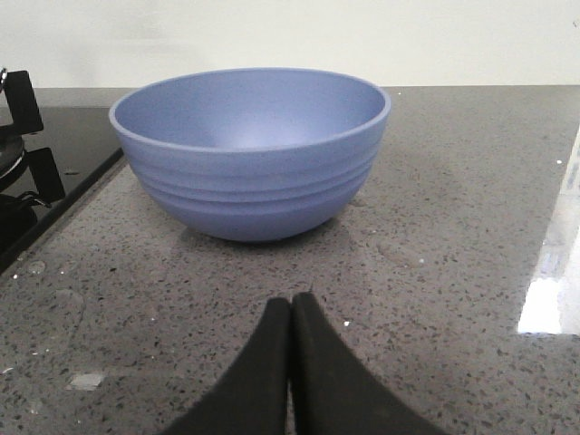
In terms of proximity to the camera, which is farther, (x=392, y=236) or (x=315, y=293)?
(x=392, y=236)

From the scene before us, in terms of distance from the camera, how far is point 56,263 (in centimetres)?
24.1

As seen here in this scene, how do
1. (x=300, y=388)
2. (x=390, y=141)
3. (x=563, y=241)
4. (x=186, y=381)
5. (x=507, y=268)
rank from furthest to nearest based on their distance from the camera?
1. (x=390, y=141)
2. (x=563, y=241)
3. (x=507, y=268)
4. (x=186, y=381)
5. (x=300, y=388)

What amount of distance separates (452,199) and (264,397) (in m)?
0.249

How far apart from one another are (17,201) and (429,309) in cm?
26.1

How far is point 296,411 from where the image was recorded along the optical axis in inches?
3.93

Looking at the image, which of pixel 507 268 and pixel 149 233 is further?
pixel 149 233

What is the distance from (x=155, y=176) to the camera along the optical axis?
0.666 ft

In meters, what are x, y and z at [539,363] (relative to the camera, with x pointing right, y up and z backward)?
(0.097, -0.061, -0.176)

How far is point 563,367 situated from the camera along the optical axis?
174mm

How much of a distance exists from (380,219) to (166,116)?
14.7 centimetres

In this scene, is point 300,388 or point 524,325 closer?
point 300,388

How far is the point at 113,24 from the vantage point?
53.4 cm

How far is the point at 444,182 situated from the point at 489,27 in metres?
0.306

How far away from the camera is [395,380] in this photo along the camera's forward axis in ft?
0.561

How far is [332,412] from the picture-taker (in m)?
0.065

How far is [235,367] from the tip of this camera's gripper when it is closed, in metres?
0.039

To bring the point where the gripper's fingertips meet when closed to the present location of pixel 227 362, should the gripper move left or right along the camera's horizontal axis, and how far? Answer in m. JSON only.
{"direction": "left", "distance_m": 0.028}

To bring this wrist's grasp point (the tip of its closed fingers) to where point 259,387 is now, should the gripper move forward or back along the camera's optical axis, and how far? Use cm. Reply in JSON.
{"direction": "back", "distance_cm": 4.4}

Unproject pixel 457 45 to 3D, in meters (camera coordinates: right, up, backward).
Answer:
(0.194, 0.193, -0.531)

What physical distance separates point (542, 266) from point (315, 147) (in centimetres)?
13.6

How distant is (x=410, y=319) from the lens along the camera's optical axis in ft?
0.652

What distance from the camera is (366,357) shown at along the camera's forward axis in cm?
18.1

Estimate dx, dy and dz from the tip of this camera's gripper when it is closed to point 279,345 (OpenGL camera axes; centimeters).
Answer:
(-0.3, 0.5, 3.0)

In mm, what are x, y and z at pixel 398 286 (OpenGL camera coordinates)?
(51, -39, -218)

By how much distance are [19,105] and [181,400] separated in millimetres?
304

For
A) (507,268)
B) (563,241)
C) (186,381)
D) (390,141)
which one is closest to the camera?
(186,381)
